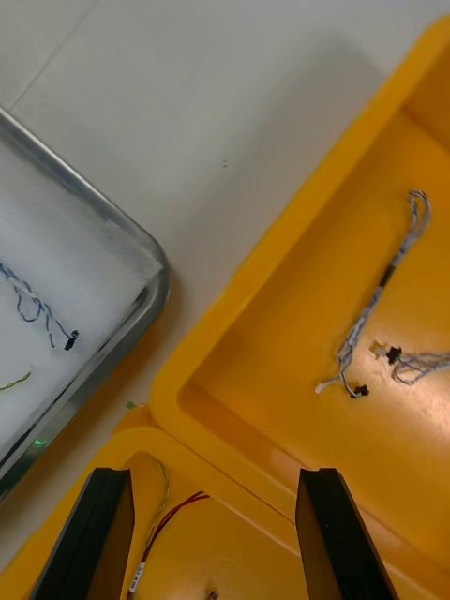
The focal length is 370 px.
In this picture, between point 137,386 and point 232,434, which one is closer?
point 232,434

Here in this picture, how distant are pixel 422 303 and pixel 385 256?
1.90 inches

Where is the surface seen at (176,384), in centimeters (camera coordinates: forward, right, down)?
(20.6, -2.2, 4.7)

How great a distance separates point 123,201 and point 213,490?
0.198 metres

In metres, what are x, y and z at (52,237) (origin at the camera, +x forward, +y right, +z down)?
(0.256, -0.114, -0.043)

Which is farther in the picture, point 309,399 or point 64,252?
point 309,399

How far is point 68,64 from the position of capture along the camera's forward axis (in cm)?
25.6

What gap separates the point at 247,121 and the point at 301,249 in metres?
0.103

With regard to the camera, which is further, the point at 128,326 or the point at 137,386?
the point at 137,386

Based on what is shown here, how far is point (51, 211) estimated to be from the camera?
0.255 m

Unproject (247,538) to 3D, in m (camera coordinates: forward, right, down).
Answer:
(0.280, 0.023, 0.182)

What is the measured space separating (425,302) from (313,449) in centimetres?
14.5

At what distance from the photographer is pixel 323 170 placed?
0.703ft

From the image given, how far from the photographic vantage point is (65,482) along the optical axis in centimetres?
26.6

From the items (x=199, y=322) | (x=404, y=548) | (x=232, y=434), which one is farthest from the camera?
(x=404, y=548)

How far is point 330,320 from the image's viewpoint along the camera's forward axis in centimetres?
28.2

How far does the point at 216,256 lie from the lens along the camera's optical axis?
0.273m

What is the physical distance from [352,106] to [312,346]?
18.6 centimetres

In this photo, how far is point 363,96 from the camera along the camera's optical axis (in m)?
0.282

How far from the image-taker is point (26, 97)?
0.832 feet

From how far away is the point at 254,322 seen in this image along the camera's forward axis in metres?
0.277

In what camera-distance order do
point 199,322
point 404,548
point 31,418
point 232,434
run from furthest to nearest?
point 404,548 > point 31,418 > point 232,434 > point 199,322

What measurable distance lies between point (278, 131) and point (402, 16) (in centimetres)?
13.6
